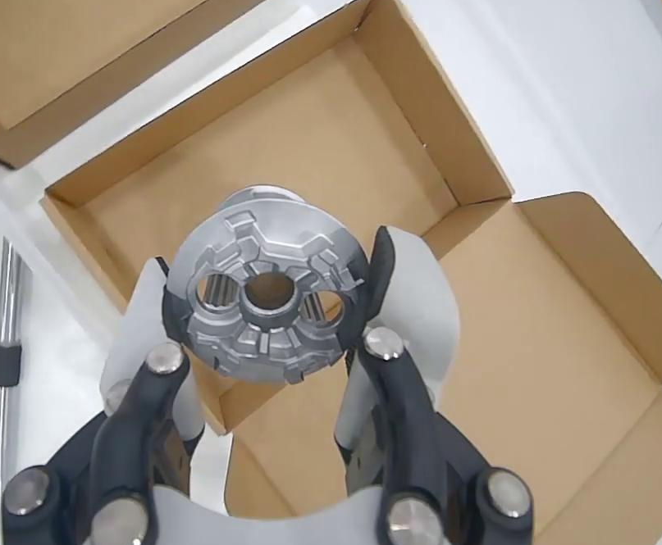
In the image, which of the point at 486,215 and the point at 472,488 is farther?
the point at 486,215

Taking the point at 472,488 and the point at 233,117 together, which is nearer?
the point at 472,488

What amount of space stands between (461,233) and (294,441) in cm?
21.9

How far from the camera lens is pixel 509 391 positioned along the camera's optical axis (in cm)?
33.4

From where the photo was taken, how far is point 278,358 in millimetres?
116

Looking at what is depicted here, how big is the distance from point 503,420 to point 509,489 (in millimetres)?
284

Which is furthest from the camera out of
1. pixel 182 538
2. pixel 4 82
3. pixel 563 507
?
pixel 563 507

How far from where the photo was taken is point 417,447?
0.074m

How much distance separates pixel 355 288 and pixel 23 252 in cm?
30.6

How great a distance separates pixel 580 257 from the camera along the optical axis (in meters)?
0.364

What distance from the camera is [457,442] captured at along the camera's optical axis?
83mm

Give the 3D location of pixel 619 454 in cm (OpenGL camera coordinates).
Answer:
(23.3, -14.7, -34.2)

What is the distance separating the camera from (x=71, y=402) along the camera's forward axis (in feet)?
1.002

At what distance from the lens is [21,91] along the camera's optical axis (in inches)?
10.66

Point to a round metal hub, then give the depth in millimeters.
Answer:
(264,268), 106 millimeters

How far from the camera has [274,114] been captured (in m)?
0.346

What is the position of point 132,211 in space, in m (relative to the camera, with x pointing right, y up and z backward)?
(-0.166, 0.048, -0.311)

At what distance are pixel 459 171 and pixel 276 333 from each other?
321 mm
